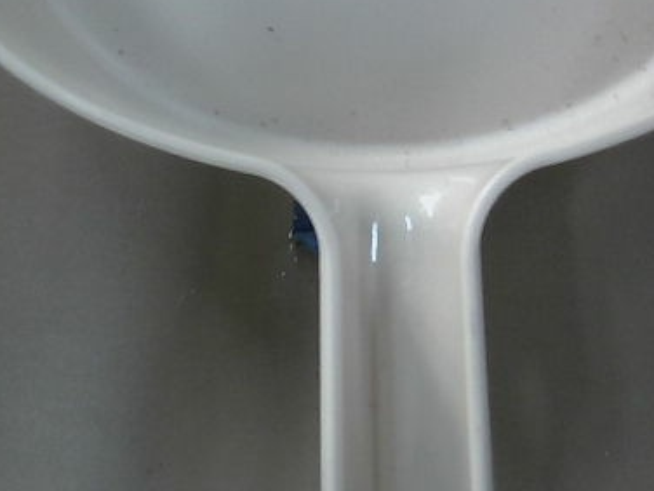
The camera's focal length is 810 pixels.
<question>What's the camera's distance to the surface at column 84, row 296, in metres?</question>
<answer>0.221 m</answer>
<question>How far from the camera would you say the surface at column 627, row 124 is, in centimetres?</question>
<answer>18.2 cm</answer>
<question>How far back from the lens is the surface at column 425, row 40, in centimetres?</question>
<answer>21.6 cm</answer>
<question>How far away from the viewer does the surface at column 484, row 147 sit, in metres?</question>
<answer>0.197 m</answer>
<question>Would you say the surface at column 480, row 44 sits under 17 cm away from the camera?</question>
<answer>Nope</answer>
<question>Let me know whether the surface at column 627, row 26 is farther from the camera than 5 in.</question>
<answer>Yep</answer>
